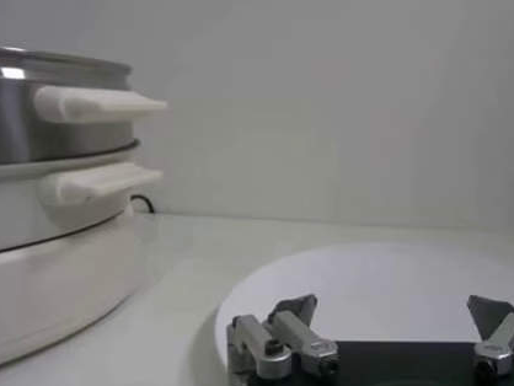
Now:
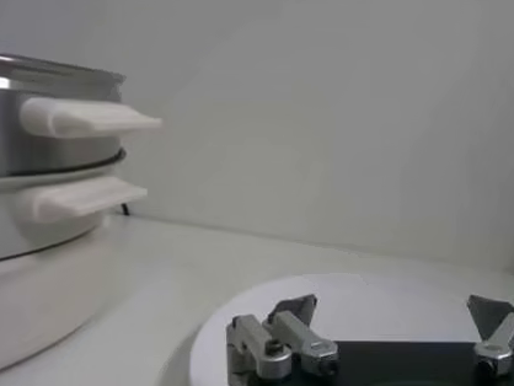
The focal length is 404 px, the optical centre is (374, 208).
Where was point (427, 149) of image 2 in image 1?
[436, 115]
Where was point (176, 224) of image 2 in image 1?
[199, 215]
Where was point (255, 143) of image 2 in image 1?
[265, 128]
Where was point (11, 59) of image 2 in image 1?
[22, 50]
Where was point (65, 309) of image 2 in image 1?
[100, 290]
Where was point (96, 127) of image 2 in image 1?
[105, 108]
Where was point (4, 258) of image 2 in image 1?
[38, 242]
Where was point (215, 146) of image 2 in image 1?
[228, 136]
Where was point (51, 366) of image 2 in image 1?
[92, 343]
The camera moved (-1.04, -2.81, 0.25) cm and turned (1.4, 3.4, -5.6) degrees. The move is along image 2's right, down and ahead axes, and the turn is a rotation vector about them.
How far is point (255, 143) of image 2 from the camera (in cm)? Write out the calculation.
Same point in image 1: (265, 128)
Lens distortion: small
Corrected for the turn = (265, 128) rotated by (-1.4, -3.4, 5.6) degrees = (247, 125)
Shift in y = 125 − 143 = -18 px
Pixels from centre = 125 − 208 = -83 px
Depth = (focal length × move down − pixels from centre × move ahead) ÷ shift = (404 × (-2.81) − (-83) × 0.25) ÷ (-18) = (-1135.24 − (-20.75)) ÷ (-18) = -1114.49 ÷ (-18) = 61.9 cm
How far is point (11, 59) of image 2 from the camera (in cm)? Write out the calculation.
Same point in image 1: (22, 50)
Lens distortion: small
Corrected for the turn = (22, 50) rotated by (-1.4, -3.4, 5.6) degrees = (-1, 17)
Shift in y = 17 − 59 = -42 px
Pixels from centre = 17 − 208 = -191 px
Depth = (focal length × move down − pixels from centre × move ahead) ÷ shift = (404 × (-2.81) − (-191) × 0.25) ÷ (-42) = (-1135.24 − (-47.75)) ÷ (-42) = -1087.49 ÷ (-42) = 25.9 cm
